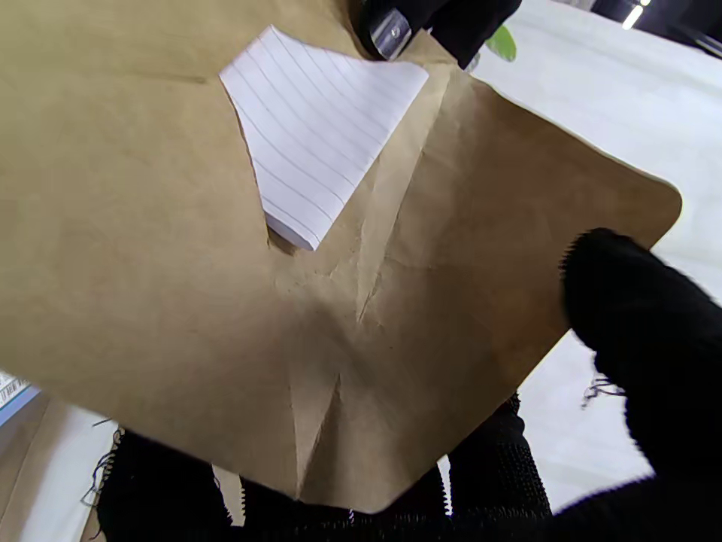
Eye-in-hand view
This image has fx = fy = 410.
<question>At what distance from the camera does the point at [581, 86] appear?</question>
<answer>Maybe 77.1 centimeters.</answer>
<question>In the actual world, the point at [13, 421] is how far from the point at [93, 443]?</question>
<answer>~7.3 centimeters</answer>
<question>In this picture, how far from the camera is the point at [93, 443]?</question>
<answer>Maybe 44.3 centimeters.</answer>
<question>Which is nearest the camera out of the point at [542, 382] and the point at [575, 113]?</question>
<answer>Looks like the point at [542, 382].</answer>
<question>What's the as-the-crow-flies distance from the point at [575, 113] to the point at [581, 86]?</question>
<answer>Looks like 8.6 centimeters.</answer>
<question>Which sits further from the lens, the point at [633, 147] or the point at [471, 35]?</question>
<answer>The point at [633, 147] is more distant.</answer>
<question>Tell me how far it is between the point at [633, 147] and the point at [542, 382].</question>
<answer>~50.5 centimeters</answer>
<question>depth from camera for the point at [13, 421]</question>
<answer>Roughly 40.3 centimeters from the viewpoint.</answer>
